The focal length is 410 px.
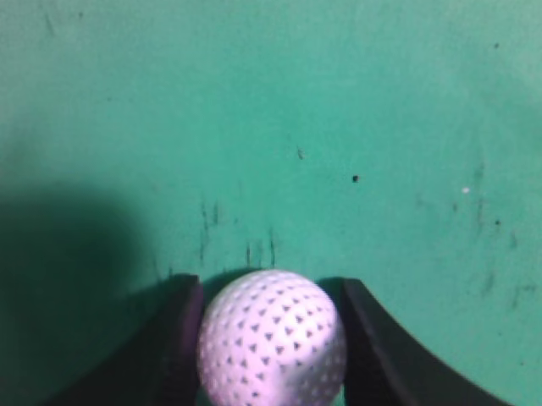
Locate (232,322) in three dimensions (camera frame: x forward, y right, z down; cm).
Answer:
(10.5, -1.0, 3.4)

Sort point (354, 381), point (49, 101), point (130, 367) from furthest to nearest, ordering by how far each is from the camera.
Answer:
1. point (49, 101)
2. point (354, 381)
3. point (130, 367)

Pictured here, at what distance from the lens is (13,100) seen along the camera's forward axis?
4.64 inches

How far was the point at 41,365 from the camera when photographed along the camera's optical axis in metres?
0.145

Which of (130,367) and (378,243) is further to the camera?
(378,243)

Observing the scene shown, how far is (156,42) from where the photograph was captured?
0.112 m

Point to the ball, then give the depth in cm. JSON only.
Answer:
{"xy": [273, 347], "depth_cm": 10.1}

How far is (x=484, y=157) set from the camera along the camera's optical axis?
119 mm

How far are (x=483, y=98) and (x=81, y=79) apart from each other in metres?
0.110

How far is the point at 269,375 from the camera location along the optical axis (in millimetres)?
99

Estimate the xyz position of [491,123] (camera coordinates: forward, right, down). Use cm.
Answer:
(11.6, 6.1, -1.8)

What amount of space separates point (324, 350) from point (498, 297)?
6.5 centimetres

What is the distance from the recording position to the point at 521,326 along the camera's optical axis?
136mm

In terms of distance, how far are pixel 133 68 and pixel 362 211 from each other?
3.04 inches

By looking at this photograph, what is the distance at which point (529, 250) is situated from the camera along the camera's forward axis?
0.418 feet

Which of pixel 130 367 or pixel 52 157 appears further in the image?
pixel 52 157

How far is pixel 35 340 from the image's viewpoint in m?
0.142

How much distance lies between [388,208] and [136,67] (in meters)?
0.083
